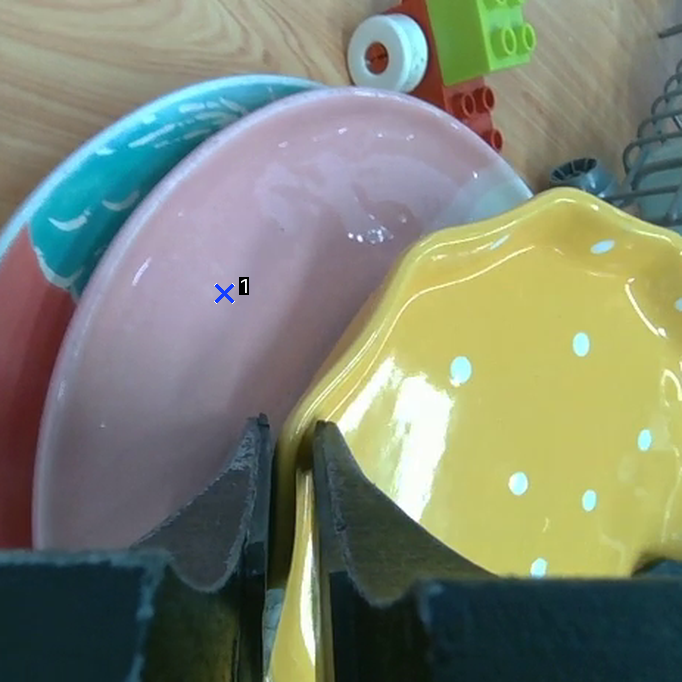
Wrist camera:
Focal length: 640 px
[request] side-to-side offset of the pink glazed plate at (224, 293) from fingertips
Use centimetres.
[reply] Left by 1.7 cm
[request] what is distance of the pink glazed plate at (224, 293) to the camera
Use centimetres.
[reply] About 14.8 cm
